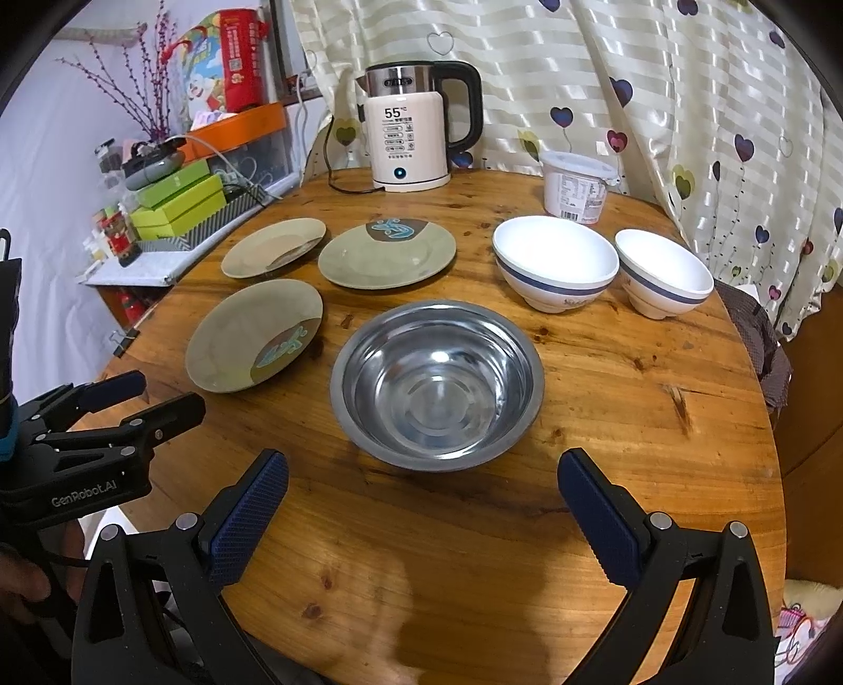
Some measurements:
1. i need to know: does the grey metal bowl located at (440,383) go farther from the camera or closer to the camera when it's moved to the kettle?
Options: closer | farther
farther
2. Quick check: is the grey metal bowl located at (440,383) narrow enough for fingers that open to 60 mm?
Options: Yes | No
No
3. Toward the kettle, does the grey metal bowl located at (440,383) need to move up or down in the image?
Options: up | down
up
